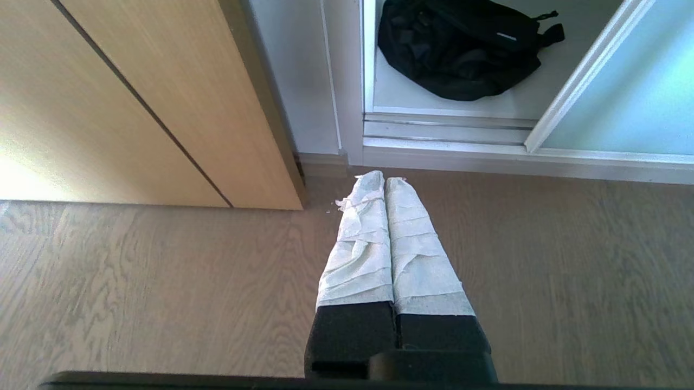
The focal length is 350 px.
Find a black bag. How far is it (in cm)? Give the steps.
Location: (461, 44)
Edges: (381, 50), (538, 50)
Apparent span = 538 - 381 = 157 px
True span ≈ 35.3 cm
Depth = focal length · true span / apparent span = 350 · 35.3 / 157 = 78.7 cm
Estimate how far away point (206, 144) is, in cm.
53.2
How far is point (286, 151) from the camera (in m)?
0.586
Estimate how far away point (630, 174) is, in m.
0.769
